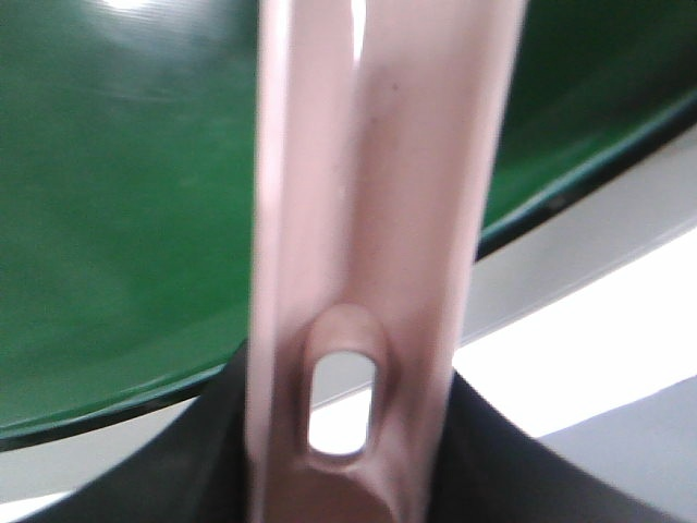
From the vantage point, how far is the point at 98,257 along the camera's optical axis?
0.212m

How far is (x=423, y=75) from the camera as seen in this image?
10.4 cm

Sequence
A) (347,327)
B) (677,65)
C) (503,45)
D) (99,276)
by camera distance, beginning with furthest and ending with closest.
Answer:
(99,276) → (677,65) → (503,45) → (347,327)

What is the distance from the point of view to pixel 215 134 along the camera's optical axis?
175 mm

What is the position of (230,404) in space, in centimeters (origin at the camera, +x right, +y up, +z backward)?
(-1.6, -2.6, -8.4)

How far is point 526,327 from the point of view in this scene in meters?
0.162

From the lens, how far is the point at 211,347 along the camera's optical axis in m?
0.241

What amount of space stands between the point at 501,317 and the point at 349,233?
0.077 metres

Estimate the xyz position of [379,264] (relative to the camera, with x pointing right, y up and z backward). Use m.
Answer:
(0.009, -0.005, -0.107)

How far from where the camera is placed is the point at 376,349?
10.4cm

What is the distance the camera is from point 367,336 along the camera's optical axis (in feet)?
0.343

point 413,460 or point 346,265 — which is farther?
point 346,265

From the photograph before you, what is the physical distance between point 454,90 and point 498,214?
9.2cm

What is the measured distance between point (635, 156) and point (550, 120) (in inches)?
1.06

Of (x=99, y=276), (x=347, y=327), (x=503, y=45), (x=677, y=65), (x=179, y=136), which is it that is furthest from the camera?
(x=99, y=276)

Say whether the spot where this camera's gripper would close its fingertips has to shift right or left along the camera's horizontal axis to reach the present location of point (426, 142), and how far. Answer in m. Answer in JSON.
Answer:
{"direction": "right", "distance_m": 0.018}

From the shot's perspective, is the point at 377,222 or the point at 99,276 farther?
the point at 99,276

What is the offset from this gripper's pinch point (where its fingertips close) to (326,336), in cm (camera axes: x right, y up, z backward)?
(-0.2, 1.1, 1.6)

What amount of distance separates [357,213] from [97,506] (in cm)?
6.9

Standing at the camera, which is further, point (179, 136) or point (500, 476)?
point (179, 136)

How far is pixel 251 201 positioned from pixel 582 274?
0.359 feet

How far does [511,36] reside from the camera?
0.136 metres

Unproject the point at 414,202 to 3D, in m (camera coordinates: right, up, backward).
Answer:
(0.016, 0.007, -0.105)

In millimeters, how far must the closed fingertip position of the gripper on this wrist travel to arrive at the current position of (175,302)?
125

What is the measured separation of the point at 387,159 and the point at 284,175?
2.1cm

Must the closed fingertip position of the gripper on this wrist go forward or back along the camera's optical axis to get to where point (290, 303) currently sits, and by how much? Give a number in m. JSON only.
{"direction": "back", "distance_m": 0.019}

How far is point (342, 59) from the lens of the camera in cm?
10.5
